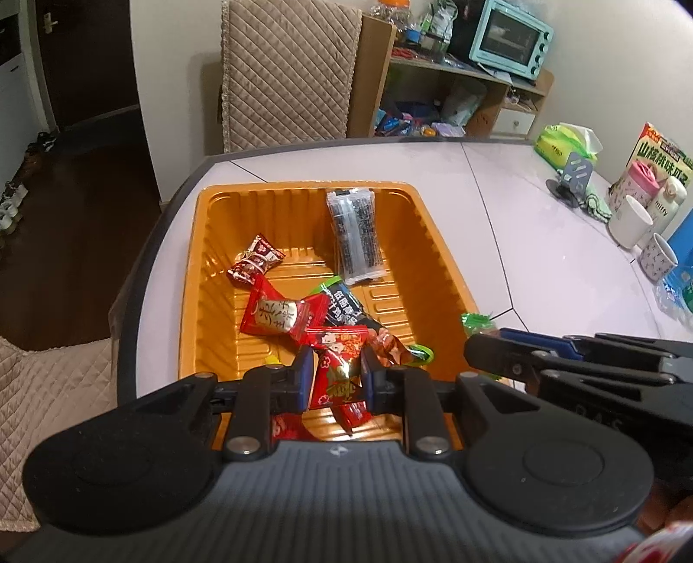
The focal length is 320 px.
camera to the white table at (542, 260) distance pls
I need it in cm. Roughly 39.2 cm.
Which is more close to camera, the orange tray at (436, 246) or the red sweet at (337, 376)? The red sweet, it seems.
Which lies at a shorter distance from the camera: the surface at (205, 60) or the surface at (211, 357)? The surface at (211, 357) is nearer.
